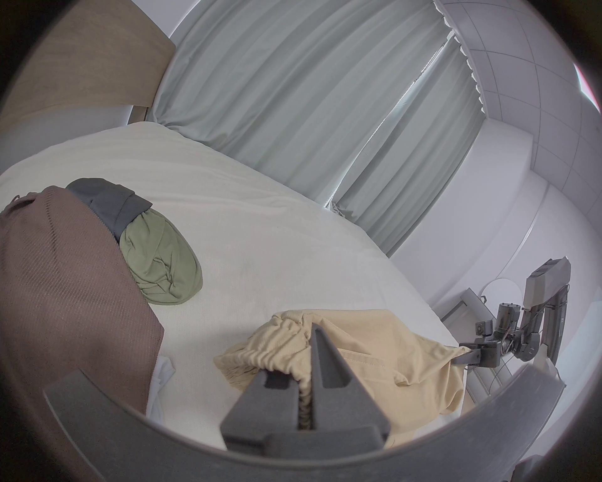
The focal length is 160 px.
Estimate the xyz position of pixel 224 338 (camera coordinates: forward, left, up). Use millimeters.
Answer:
(166, 92, -117)

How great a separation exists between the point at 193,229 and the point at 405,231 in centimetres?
225.1

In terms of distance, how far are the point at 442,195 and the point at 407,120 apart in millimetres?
1210

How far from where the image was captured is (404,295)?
2.296ft

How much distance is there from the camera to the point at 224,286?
0.747 feet

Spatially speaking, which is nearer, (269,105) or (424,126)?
(269,105)

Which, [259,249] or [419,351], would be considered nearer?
[419,351]

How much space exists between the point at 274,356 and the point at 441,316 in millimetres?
2593

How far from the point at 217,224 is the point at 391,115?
1.479 metres

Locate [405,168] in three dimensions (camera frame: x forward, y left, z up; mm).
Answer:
(1344, -1023, 710)

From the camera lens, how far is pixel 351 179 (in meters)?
1.279

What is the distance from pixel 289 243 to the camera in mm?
451

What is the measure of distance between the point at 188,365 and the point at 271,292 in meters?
0.171

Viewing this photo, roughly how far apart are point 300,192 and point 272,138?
0.458 meters

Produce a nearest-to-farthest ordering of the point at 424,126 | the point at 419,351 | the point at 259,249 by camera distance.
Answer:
the point at 419,351, the point at 259,249, the point at 424,126

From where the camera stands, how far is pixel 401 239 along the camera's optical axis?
76.99 inches

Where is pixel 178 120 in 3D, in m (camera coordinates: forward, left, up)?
(0.661, 0.706, 0.699)

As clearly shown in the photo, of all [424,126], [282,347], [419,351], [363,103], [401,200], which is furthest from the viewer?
[401,200]

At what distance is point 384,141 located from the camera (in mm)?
1106

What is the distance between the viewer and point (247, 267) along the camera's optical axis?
286 mm

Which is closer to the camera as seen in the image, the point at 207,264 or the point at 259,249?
the point at 207,264

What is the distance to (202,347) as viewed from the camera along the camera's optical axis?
0.469 ft

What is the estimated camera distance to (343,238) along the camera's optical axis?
853mm
